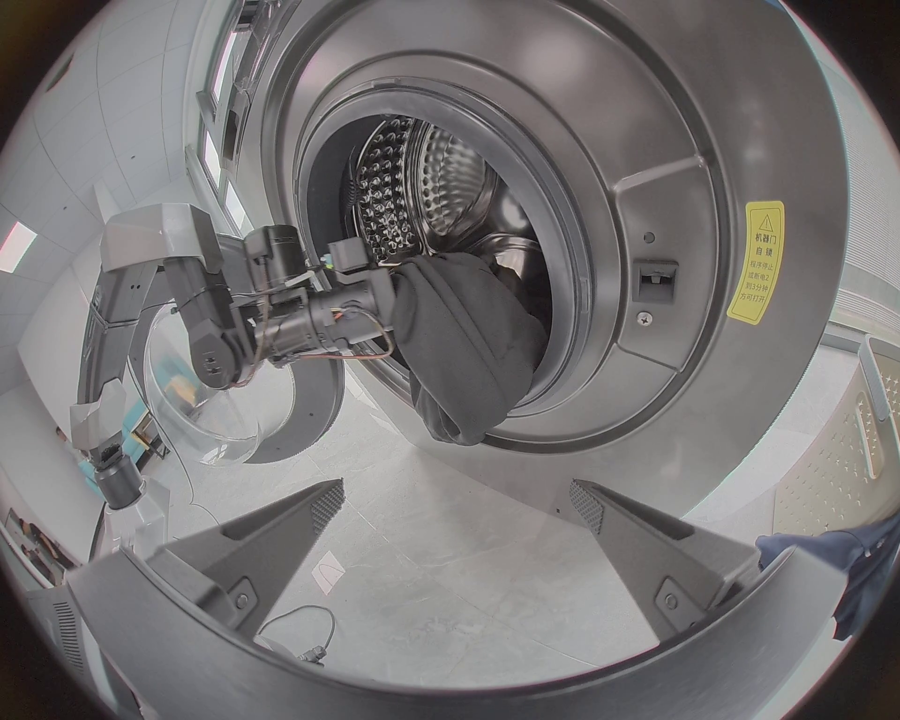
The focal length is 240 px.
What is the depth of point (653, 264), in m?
0.086
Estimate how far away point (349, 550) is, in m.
0.461
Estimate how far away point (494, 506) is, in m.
0.457
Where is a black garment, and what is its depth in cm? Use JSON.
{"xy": [464, 347], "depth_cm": 16.9}
